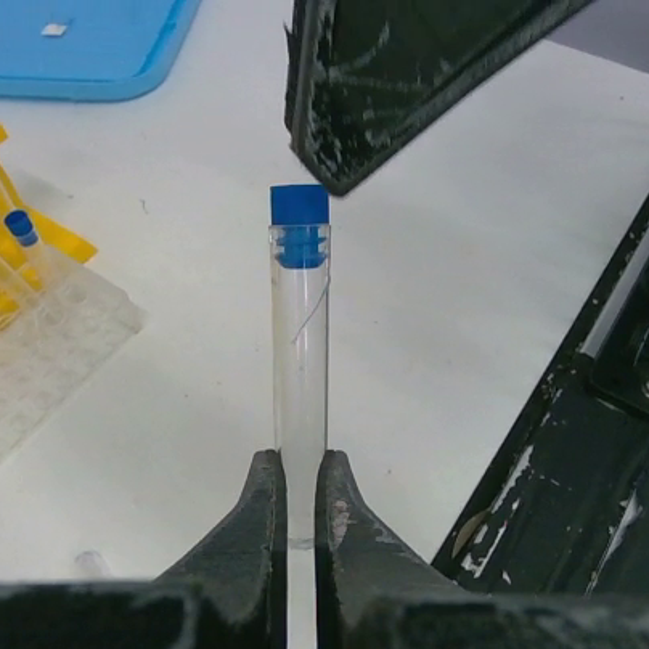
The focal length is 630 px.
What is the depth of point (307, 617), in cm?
31.2
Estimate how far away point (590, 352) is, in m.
0.39
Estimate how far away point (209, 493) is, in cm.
34.8
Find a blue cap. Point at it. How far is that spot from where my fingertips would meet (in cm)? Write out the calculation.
Where the fingertips would meet: at (305, 465), depth ≈ 14.9 cm
Blue cap: at (296, 204), depth ≈ 12.9 cm
Ahead = object depth − fingertip depth = 12.9 − 14.9 = -2.0 cm
Right of the fingertips ≈ -0.2 cm
Down from the fingertips ≈ -5.6 cm
Straight-line distance = √(ahead² + right² + down²) = √((-2.0)² + (-0.2)² + (-5.6)²) = 5.9 cm
